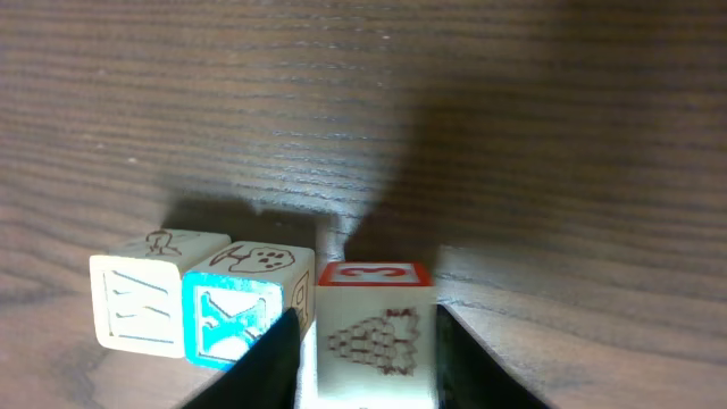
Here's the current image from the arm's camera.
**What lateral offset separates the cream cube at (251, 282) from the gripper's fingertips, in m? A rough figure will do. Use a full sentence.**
Lining my fingers up with the cream cube at (251, 282) takes a sideways move of 0.03 metres to the left.

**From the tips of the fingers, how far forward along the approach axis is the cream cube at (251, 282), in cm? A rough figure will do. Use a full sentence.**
Ignoring sideways offset, the cream cube at (251, 282) is ahead of the fingertips along the approach axis by 1 centimetre.

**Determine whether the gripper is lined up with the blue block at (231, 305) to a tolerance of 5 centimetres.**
Yes

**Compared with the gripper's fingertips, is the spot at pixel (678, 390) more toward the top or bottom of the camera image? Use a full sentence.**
The spot at pixel (678, 390) is nearer the bottom of the camera image than the gripper's fingertips.

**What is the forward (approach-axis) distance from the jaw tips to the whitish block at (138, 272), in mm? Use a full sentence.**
To be level with the whitish block at (138, 272), the gripper must still advance 16 millimetres.

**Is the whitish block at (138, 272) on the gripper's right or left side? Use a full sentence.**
With the gripper as reference, the whitish block at (138, 272) sits to the left.

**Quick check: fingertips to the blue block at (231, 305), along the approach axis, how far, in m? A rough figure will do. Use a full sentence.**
The fingertips would draw even with the blue block at (231, 305) after a forward move of 0.01 metres.

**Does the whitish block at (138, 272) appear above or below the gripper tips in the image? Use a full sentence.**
In the image, the whitish block at (138, 272) is above the gripper tips.

